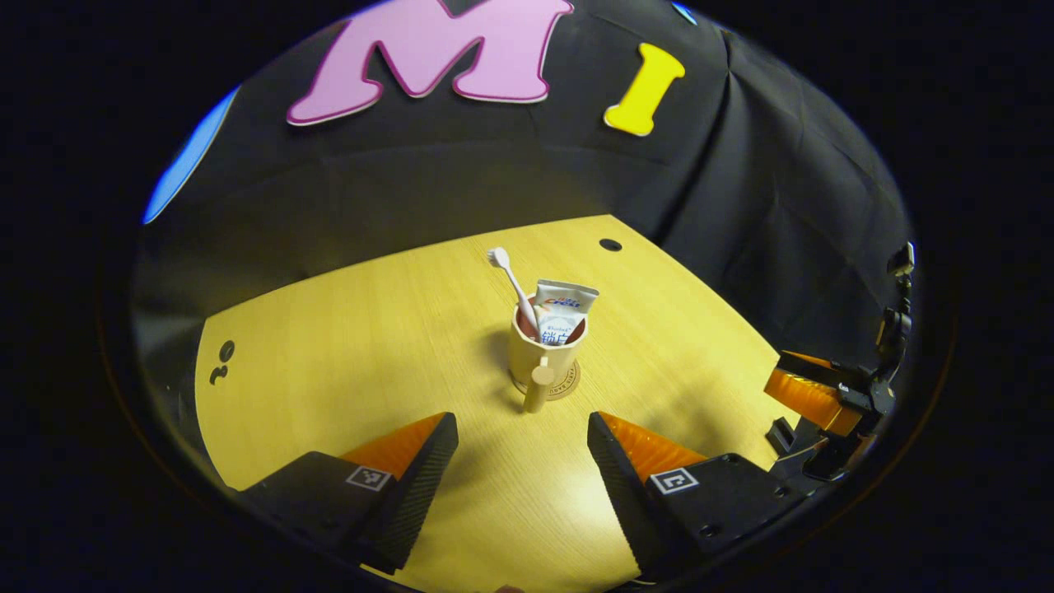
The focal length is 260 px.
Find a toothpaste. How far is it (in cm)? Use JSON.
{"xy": [565, 299], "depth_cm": 21.6}
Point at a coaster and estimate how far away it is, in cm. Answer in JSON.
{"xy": [565, 385], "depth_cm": 31.2}
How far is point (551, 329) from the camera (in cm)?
22.6
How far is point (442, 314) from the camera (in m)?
0.38
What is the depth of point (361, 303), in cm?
37.1
